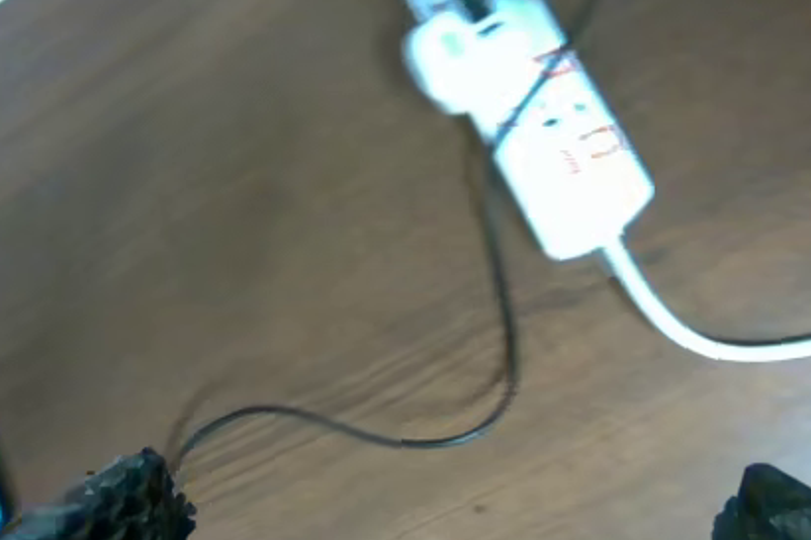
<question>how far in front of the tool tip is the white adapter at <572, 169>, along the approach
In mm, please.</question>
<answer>275mm</answer>
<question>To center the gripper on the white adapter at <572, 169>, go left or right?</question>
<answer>right</answer>
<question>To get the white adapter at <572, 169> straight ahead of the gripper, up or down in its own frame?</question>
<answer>down</answer>
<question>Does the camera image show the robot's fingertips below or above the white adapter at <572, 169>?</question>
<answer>below</answer>
